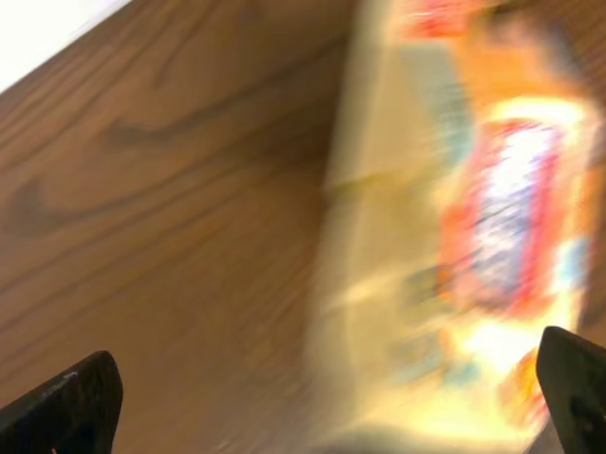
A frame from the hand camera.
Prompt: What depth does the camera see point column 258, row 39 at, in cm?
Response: ~26.3 cm.

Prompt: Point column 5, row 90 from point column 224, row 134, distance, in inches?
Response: ~6.2 in.

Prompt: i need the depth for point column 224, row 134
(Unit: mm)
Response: ~258 mm.

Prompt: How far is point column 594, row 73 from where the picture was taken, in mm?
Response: ~225 mm.

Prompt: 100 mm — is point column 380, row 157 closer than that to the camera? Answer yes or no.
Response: No.

